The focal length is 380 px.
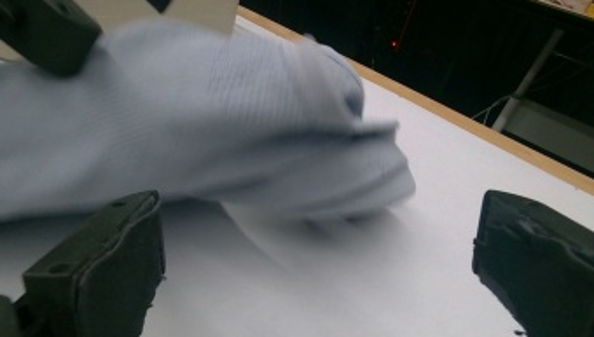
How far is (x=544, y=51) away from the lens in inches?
55.64

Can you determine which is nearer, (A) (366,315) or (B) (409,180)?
(A) (366,315)

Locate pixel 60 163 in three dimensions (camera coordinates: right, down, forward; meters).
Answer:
(-0.103, -0.002, 0.162)

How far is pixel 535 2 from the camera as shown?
3.141 feet

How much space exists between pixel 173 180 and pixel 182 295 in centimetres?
5.5

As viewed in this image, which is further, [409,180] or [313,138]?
[409,180]

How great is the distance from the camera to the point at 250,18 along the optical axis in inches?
25.33

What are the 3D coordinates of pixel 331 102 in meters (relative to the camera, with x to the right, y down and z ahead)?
(0.016, -0.031, 0.178)

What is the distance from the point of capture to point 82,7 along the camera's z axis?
0.32m

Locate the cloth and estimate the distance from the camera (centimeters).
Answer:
(180,123), 16.4 centimeters

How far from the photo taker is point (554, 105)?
4.922 ft

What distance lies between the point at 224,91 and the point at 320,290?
113mm

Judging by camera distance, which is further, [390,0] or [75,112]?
[390,0]

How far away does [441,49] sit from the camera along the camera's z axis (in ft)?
5.55

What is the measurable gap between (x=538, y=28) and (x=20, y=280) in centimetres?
171.4

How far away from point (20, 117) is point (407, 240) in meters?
0.22

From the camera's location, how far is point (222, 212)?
23.0 cm

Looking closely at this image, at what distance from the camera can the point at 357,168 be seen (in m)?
0.21
